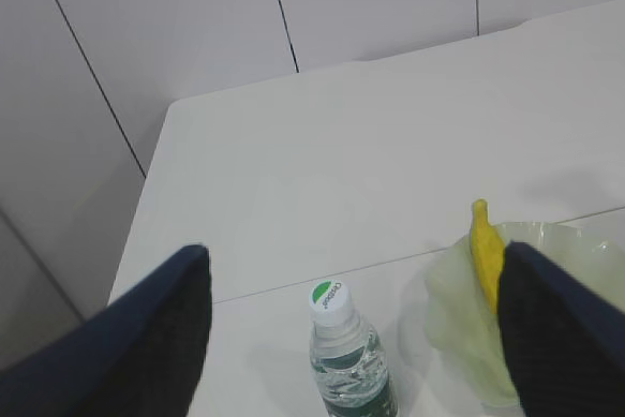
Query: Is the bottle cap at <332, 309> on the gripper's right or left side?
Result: Left.
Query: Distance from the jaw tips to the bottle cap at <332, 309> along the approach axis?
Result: Approx. 21.0cm.
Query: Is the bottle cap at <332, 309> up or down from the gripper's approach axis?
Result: Down.
